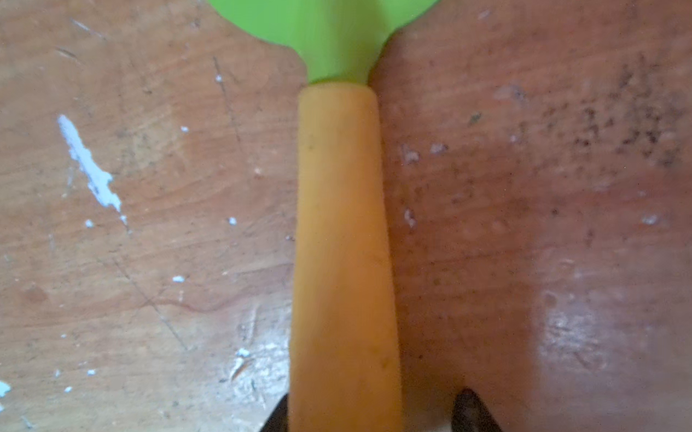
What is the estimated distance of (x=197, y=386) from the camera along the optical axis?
11.7cm

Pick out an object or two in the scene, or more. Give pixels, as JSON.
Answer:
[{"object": "orange handle", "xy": [344, 252]}]

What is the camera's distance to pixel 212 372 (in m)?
0.115

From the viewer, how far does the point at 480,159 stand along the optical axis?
0.081m

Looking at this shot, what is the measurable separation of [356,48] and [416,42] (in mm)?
13

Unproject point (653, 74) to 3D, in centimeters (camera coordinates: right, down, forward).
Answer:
(6.3, -2.7, 6.9)

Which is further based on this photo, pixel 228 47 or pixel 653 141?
pixel 228 47

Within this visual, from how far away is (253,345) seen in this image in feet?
0.357

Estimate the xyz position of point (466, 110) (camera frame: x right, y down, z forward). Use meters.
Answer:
(0.027, -0.022, 0.080)

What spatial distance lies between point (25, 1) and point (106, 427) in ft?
0.399

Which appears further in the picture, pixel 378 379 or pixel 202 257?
pixel 202 257

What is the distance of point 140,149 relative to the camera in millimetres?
105

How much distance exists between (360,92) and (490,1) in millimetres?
33

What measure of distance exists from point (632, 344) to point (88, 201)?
0.484 ft

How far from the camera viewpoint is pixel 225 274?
0.106 metres

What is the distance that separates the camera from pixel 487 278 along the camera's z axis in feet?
0.283

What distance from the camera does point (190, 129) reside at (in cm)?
10.0

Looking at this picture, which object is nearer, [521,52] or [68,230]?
[521,52]
